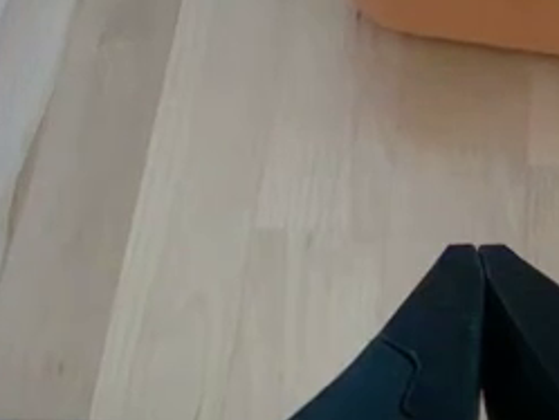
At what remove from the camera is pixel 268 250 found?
25.6 cm

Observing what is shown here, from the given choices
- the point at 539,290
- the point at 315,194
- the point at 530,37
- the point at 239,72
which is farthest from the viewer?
the point at 239,72

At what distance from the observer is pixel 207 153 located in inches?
10.78

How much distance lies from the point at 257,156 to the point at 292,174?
16mm

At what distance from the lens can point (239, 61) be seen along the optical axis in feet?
0.923

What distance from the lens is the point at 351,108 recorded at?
0.262m

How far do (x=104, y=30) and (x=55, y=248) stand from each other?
90 mm

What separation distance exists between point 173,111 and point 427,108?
97mm

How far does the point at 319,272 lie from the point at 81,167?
0.103 metres

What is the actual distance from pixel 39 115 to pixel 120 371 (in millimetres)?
108

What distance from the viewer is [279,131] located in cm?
26.8

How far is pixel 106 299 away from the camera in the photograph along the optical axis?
26.9 cm

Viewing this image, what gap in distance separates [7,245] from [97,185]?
3.9 cm

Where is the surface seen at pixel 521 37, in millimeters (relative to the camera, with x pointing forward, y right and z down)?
(228, 80, -57)

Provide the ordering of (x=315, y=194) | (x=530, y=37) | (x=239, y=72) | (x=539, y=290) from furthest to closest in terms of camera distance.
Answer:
(x=239, y=72)
(x=315, y=194)
(x=530, y=37)
(x=539, y=290)

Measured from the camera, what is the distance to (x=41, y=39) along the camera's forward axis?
311 millimetres

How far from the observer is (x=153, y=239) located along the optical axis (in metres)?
0.270

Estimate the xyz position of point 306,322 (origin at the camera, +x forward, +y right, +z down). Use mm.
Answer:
(245, 10, 37)

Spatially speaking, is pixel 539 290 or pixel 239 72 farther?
pixel 239 72

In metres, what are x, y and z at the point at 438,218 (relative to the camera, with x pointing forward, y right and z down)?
(0.242, 0.054, 0.003)

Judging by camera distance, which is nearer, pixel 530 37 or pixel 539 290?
pixel 539 290

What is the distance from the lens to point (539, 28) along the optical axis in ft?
0.719
